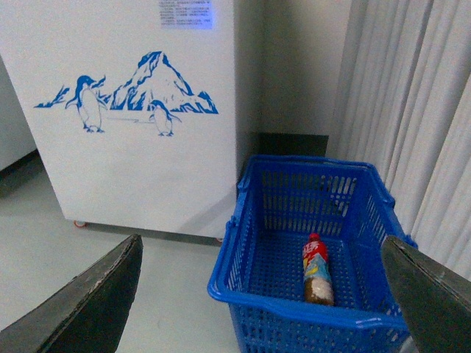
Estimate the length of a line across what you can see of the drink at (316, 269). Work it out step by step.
Real size: about 5.7 cm
Edges: (303, 270), (328, 269)
Size in pixels = sqrt((328 - 303)^2 + (270 - 269)^2) = 25 px
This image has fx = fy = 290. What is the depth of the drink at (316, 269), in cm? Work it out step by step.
Distance from the camera = focal length * real size / size in pixels = 290 * 5.7 / 25 = 66.1 cm
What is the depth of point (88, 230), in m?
0.852
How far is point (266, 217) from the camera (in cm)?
82.6
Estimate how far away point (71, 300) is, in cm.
6.8
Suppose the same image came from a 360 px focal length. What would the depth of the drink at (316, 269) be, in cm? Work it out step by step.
Distance from the camera = focal length * real size / size in pixels = 360 * 5.7 / 25 = 82.1 cm
